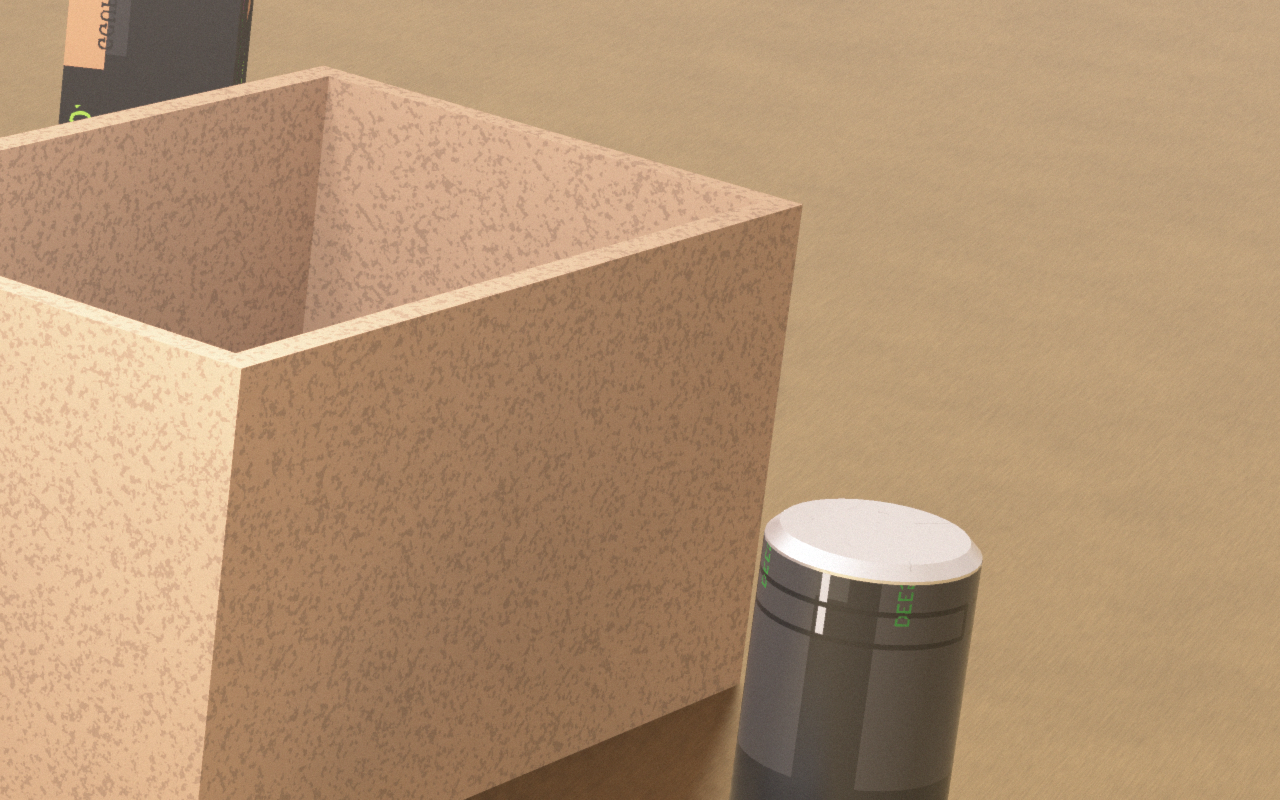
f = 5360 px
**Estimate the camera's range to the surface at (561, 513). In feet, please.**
5.6 ft

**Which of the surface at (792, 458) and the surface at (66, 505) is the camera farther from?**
the surface at (792, 458)

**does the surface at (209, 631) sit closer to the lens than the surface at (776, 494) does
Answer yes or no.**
yes

